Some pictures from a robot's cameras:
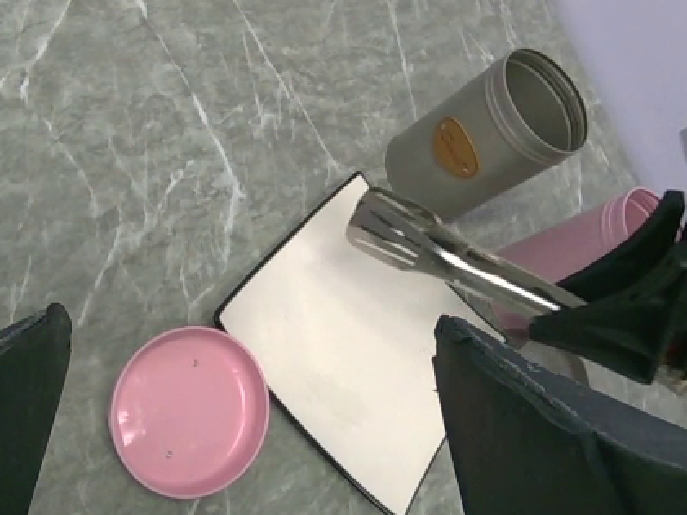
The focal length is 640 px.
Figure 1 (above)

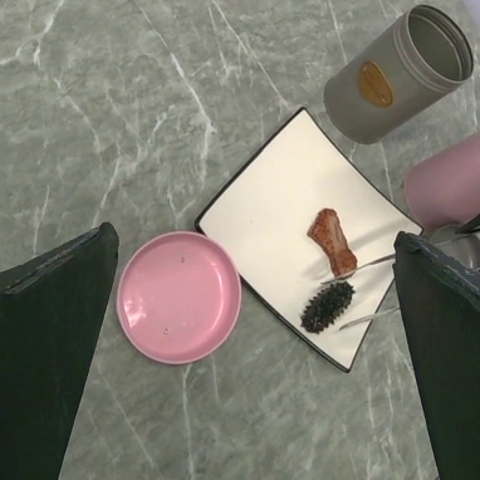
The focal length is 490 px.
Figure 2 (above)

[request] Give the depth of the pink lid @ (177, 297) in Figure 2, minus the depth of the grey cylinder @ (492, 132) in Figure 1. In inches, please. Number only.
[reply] -3.3
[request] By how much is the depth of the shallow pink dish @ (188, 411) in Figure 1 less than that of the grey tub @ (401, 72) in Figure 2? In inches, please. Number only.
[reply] 3.6
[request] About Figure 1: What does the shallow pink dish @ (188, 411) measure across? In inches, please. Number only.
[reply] 4.5
